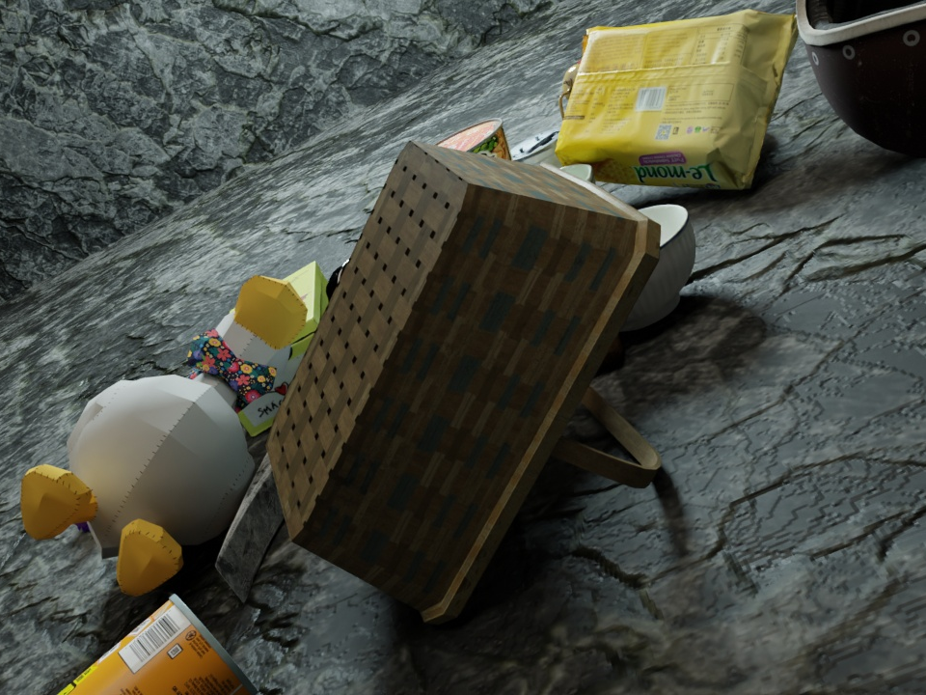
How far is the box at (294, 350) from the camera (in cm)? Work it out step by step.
Opposite edges: (312, 261), (255, 437)
Real size ≈ 19.5 cm
Size in pixels = √((312 − 255)² + (437 − 261)²) = 185 px
Focal length ≈ 890 px
Depth = focal length × real size / size in pixels = 890 × 19.5 / 185 = 93.8 cm
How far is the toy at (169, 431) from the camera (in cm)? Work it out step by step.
Opposite edges: (243, 283), (243, 599)
Real size ≈ 25.3 cm
Size in pixels = 599 − 283 = 316 px
Depth = focal length × real size / size in pixels = 890 × 25.3 / 316 = 71.3 cm
